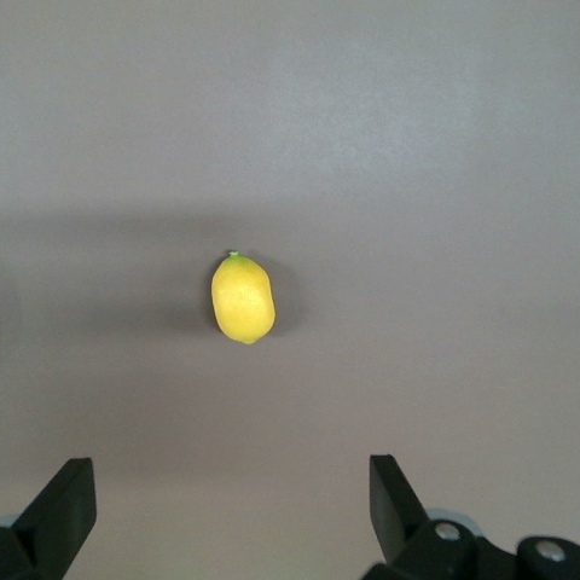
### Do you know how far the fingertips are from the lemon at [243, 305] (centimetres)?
28.5 centimetres

